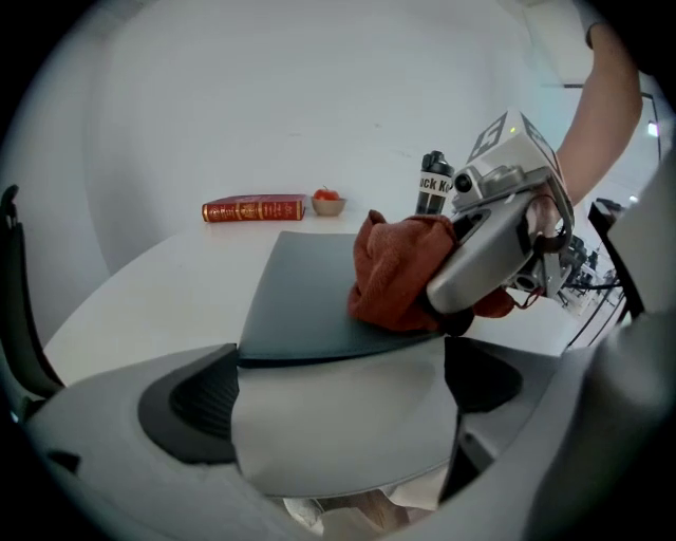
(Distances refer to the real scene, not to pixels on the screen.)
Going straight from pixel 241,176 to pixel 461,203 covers 0.63 meters.
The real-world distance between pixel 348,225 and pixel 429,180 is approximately 0.24 meters.
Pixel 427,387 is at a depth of 0.09 meters.
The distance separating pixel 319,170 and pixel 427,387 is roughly 0.60 meters.
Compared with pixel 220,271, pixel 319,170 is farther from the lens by 0.31 meters.
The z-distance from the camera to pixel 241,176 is 0.46 meters.
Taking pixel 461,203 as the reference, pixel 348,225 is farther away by 0.27 meters.
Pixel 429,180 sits 0.34 meters from the camera.
